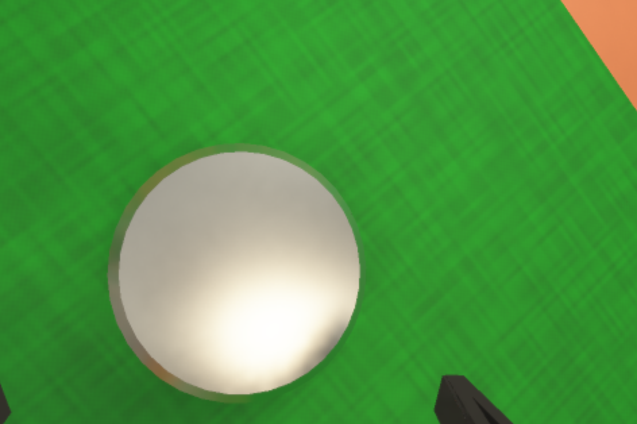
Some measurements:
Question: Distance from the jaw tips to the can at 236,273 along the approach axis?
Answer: 4.1 cm

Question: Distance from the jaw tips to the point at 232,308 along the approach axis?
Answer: 3.6 cm

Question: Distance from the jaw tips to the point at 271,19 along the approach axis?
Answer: 12.6 cm

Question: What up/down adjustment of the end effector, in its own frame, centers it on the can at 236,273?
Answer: up by 0.8 cm

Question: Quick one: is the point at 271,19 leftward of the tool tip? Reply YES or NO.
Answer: NO

